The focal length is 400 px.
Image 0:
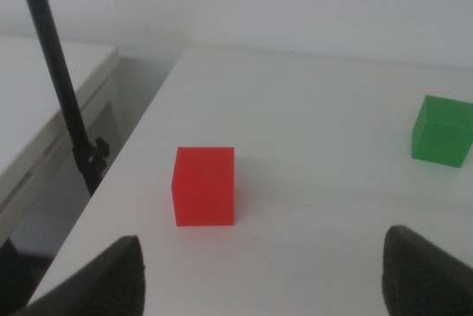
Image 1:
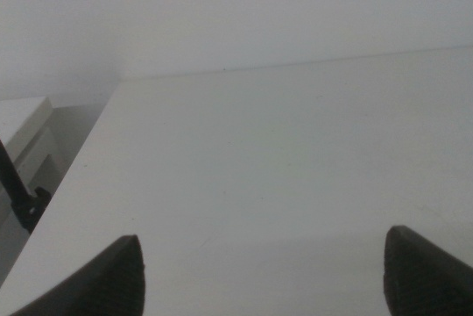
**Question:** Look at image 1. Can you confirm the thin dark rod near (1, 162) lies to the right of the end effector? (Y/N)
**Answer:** N

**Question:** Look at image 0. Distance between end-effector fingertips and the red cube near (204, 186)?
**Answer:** The gap is 20.3 cm.

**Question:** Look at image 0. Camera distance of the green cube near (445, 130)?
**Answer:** Around 40.1 cm.

